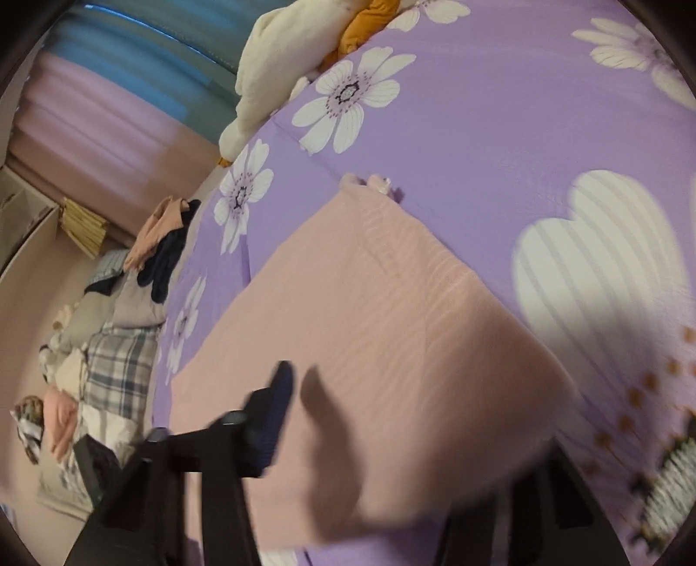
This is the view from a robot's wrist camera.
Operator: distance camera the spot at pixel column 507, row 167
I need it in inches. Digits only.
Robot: 4.6
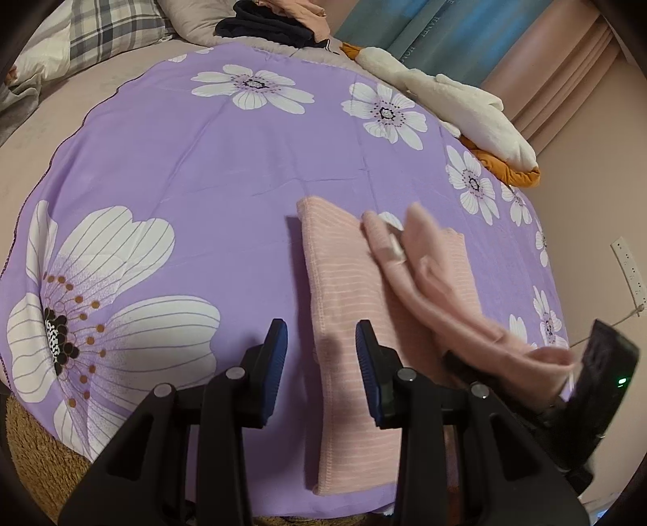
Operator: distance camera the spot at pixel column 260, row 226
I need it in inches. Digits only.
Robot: 8.1
